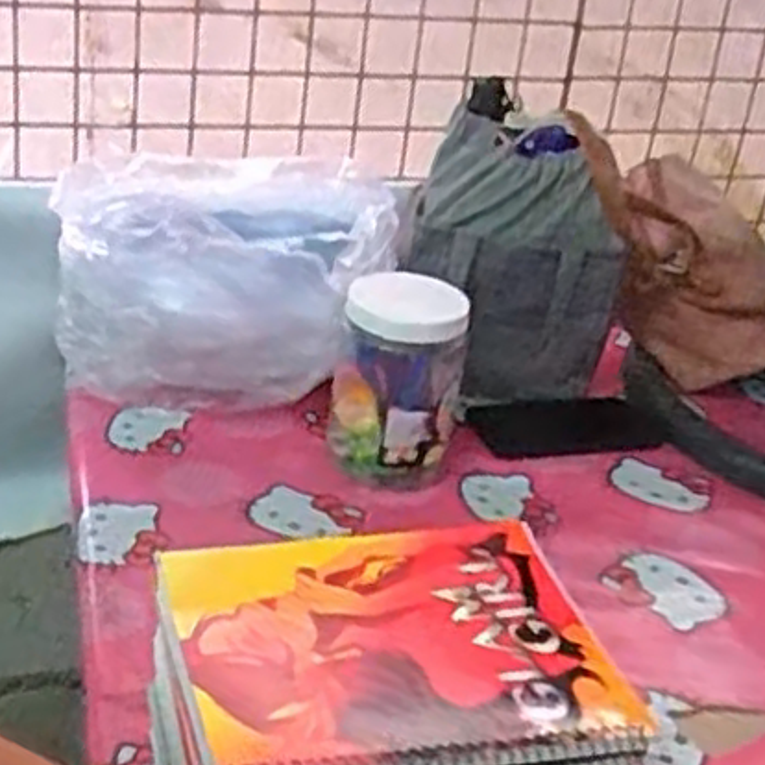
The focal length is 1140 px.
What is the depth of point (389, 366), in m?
0.896
